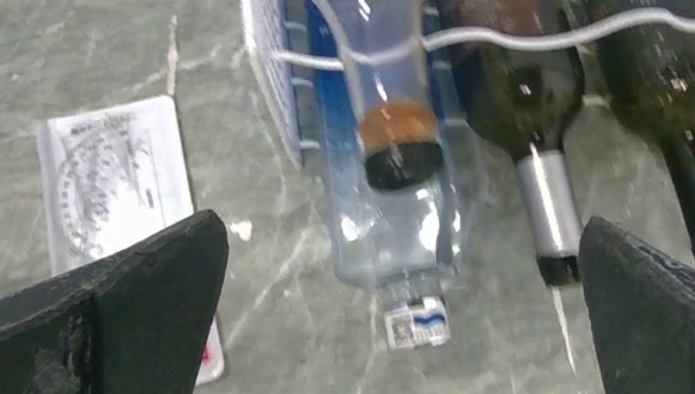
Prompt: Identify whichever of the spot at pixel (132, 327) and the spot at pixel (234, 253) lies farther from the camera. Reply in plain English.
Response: Comparing how far the spot at pixel (132, 327) and the spot at pixel (234, 253) are from the camera, the farther is the spot at pixel (234, 253).

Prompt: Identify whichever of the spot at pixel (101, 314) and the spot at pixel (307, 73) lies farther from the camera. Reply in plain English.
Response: Comparing how far the spot at pixel (101, 314) and the spot at pixel (307, 73) are from the camera, the farther is the spot at pixel (307, 73).

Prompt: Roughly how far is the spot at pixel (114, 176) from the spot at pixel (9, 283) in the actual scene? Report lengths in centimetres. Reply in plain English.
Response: Going straight from the spot at pixel (114, 176) to the spot at pixel (9, 283) covers 7.9 cm.

